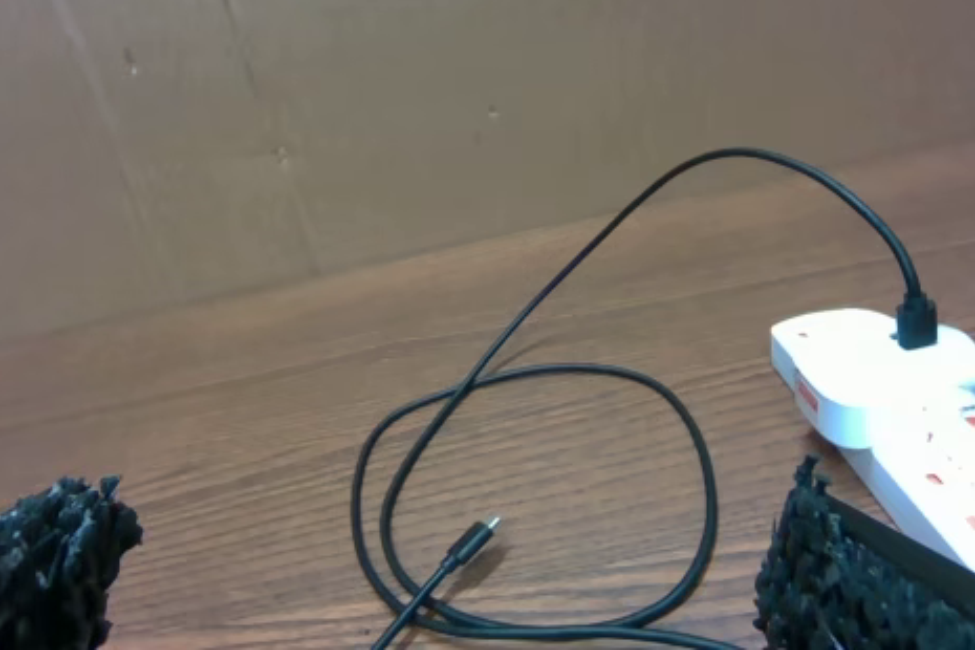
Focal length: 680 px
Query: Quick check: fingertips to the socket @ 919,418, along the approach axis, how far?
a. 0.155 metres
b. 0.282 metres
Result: a
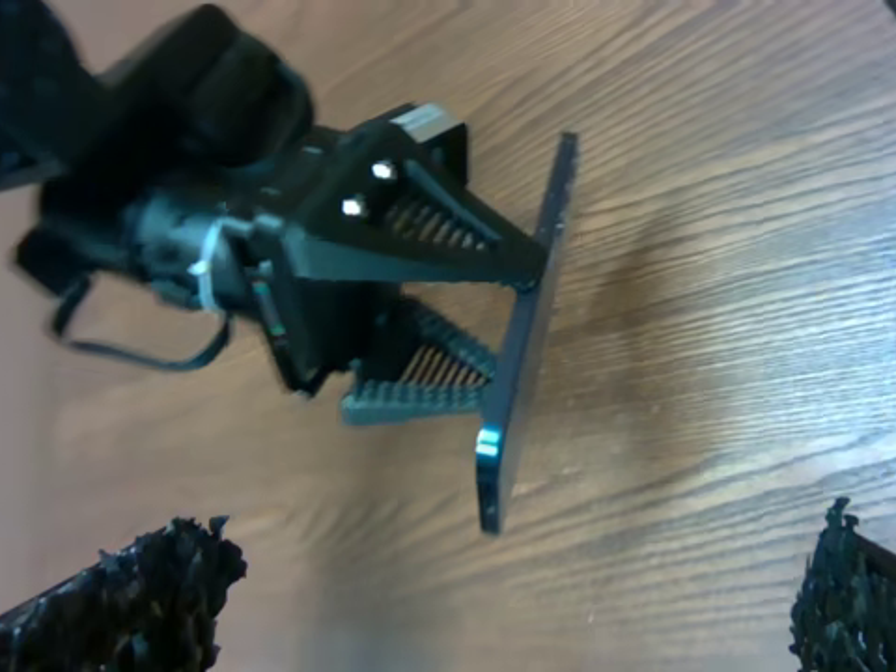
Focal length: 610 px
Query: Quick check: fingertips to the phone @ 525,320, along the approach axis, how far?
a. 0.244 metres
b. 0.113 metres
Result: b
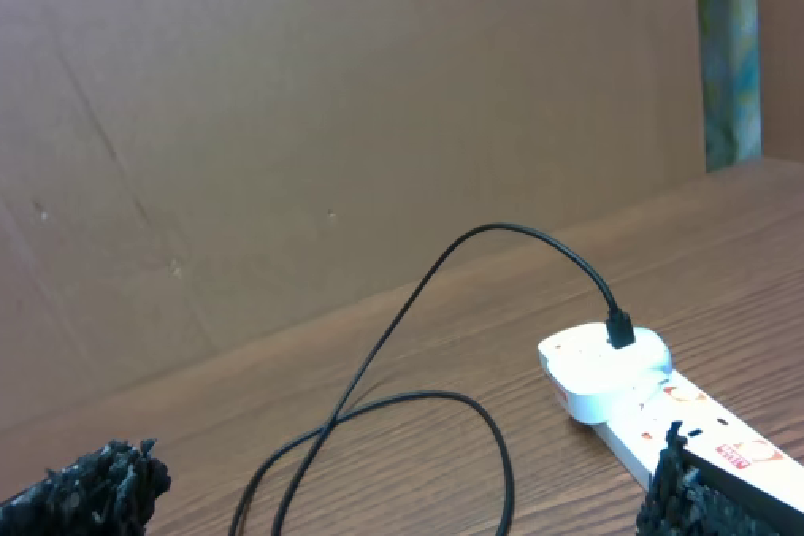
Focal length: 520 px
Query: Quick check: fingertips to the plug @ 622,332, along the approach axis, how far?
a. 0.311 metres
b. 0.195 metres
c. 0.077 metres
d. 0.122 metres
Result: b
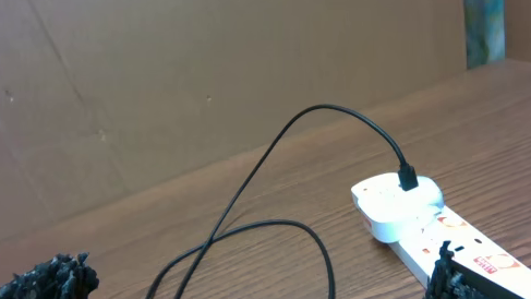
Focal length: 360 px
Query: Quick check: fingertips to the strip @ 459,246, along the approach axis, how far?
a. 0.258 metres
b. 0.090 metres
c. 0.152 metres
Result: c
